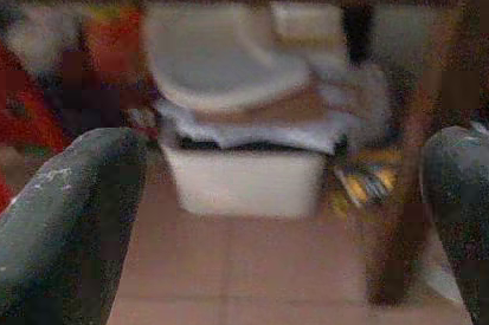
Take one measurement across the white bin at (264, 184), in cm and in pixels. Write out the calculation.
Real size ≈ 30.1 cm
Edges: (171, 176), (319, 189)
Apparent size = √((319 - 171)² + (189 - 176)²) = 149 px
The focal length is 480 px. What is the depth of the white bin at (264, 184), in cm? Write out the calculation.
Distance = focal length · real size / apparent size = 480 · 30.1 / 149 = 97.0 cm
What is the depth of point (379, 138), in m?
1.01
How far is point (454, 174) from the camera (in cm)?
8.7
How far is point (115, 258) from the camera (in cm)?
8.2
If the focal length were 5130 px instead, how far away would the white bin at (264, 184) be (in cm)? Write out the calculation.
Distance = focal length · real size / apparent size = 5130 · 30.1 / 149 = 1036.3 cm
